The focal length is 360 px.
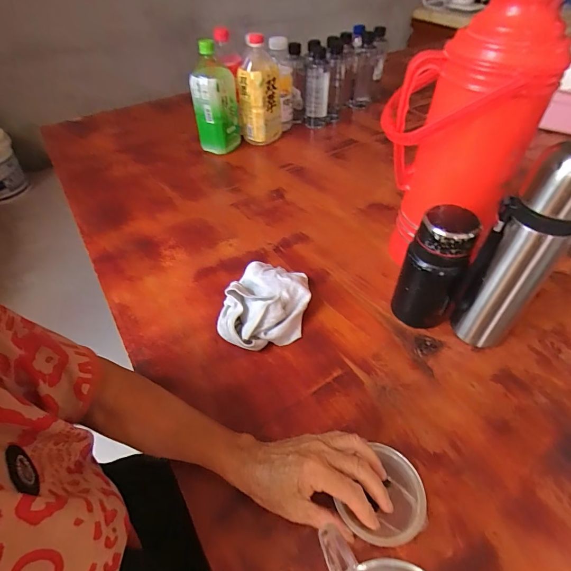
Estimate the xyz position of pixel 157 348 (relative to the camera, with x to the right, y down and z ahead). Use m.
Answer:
(-0.168, 0.083, 0.471)

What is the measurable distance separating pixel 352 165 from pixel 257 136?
242 mm

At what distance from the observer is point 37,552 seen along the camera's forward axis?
223 millimetres

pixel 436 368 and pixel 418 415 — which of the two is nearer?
pixel 418 415

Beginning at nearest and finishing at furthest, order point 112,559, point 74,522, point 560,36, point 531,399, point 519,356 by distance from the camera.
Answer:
point 74,522, point 112,559, point 560,36, point 531,399, point 519,356

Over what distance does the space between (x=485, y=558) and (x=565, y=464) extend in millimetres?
137

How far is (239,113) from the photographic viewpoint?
0.849 metres

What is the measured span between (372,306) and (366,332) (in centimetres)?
5.0

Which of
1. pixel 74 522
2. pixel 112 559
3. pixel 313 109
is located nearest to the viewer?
pixel 74 522

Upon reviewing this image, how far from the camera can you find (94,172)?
808 mm

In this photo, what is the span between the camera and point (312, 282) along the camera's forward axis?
1.816ft

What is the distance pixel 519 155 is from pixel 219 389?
0.448m

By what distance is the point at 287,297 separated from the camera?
48.3cm

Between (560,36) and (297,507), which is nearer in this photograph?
(297,507)

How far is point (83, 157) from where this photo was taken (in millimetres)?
879

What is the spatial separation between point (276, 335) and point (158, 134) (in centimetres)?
78.1

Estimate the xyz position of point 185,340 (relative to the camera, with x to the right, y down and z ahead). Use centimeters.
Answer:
(-13.5, 7.4, 48.0)

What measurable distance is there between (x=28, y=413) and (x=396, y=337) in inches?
15.67

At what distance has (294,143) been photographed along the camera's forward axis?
0.875m

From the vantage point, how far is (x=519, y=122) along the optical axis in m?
0.383

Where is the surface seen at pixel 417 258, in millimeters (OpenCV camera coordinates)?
(159, -33, 430)

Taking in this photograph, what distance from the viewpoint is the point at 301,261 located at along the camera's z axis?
0.585 meters

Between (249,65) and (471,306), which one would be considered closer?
(471,306)
